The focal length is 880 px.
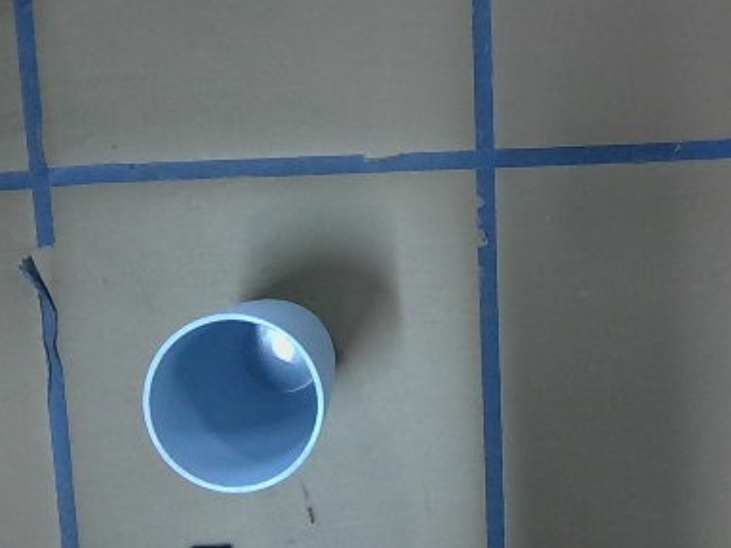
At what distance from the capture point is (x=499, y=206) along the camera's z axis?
0.466 m

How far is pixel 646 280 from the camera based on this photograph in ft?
1.520

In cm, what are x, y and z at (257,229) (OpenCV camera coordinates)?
(-5.8, -2.4, 48.3)

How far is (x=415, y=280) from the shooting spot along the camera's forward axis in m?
0.477

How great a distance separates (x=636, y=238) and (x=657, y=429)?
0.105 m

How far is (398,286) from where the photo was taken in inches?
18.86

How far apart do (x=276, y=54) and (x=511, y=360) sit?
0.677ft

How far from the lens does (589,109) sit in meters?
0.454

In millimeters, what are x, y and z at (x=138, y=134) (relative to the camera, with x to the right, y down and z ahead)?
(-121, -75, 482)

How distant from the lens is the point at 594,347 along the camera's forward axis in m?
0.472

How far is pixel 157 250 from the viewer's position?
490 millimetres

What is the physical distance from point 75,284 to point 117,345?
4.0cm

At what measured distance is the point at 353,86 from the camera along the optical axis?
0.466 meters

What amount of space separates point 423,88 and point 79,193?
19.5 cm

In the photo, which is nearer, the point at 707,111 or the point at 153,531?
the point at 707,111

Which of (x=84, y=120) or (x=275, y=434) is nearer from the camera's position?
(x=275, y=434)

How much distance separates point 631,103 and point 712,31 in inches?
2.17

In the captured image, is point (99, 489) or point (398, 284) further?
point (99, 489)

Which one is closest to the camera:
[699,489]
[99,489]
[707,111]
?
[707,111]

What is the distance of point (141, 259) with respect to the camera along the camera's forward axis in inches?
19.38

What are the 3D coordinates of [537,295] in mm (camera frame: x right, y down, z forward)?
(93, 12, 471)

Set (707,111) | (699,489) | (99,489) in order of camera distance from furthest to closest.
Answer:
(99,489) > (699,489) > (707,111)

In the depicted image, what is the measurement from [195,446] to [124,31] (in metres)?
0.221
